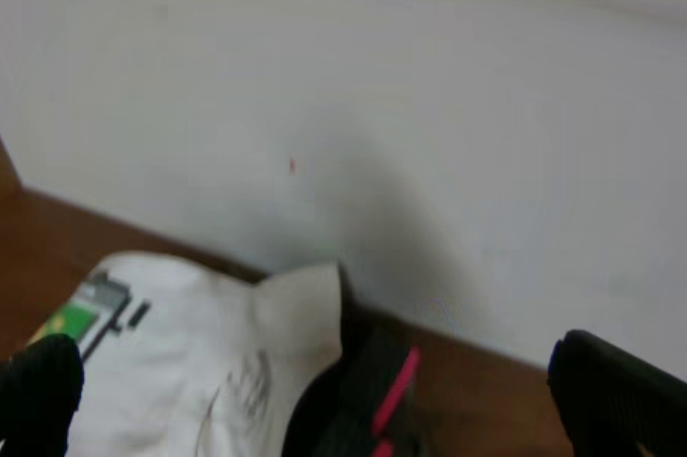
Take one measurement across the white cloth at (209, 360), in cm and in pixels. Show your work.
Real size ≈ 17.6 cm
Opposite edges: (92, 353), (324, 368)
Size in pixels = √((324 − 92)² + (368 − 353)²) = 232 px
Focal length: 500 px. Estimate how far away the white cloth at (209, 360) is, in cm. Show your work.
Distance from the camera = focal length × real size ÷ size in pixels = 500 × 17.6 ÷ 232 = 37.9 cm
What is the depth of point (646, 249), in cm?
36.5
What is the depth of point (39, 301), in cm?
50.4
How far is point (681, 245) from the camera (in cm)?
35.2
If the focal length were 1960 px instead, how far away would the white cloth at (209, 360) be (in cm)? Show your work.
Distance from the camera = focal length × real size ÷ size in pixels = 1960 × 17.6 ÷ 232 = 148.7 cm
